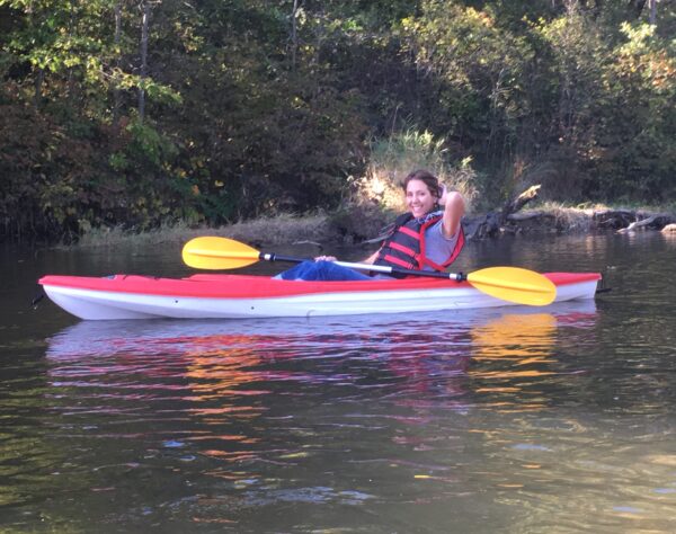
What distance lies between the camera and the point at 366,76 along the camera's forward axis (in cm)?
2464

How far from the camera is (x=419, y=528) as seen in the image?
3750mm

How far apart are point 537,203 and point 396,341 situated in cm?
1559

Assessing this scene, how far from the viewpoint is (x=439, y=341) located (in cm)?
774

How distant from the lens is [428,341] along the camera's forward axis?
25.4ft

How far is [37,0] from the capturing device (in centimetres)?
1792

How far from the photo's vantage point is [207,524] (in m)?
3.83

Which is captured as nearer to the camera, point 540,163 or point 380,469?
point 380,469

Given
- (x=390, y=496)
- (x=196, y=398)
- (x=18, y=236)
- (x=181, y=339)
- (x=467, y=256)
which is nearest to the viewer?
(x=390, y=496)

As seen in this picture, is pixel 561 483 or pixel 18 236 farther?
pixel 18 236

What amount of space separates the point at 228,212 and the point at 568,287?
12169 mm

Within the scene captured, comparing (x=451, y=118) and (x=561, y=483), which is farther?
(x=451, y=118)

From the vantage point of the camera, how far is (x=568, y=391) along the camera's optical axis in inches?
233

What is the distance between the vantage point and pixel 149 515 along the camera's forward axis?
3934 millimetres

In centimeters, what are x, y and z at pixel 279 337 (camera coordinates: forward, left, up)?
(807, 41, -49)

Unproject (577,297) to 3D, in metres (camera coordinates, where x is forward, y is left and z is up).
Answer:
(9.92, -2.06, -0.27)

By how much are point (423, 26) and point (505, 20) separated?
12.1ft

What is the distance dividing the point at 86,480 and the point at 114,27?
16399 millimetres

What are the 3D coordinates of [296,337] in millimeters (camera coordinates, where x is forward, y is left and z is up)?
(8055, 287, -491)

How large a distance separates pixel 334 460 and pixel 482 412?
1.07 meters

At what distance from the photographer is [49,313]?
9477 mm

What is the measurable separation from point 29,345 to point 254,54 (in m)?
14.5

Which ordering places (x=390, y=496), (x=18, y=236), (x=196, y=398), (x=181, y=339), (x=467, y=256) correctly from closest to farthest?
1. (x=390, y=496)
2. (x=196, y=398)
3. (x=181, y=339)
4. (x=467, y=256)
5. (x=18, y=236)
